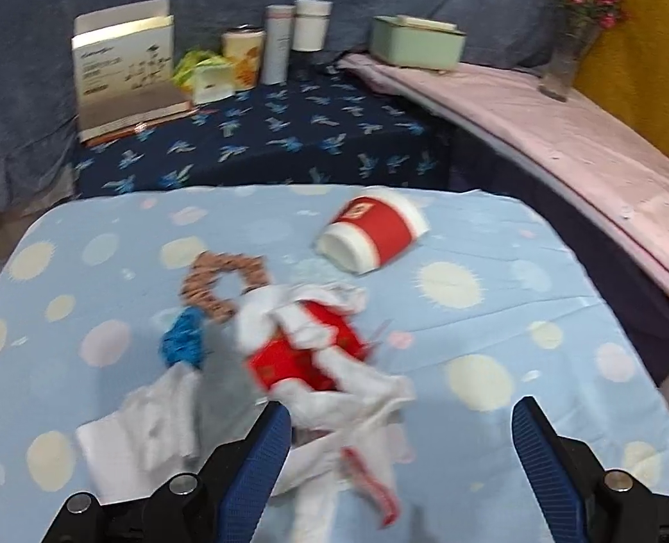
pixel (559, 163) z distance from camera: 52 cm
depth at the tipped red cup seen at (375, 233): 35 cm
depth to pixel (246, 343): 25 cm
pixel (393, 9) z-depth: 84 cm
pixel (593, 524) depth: 5 cm
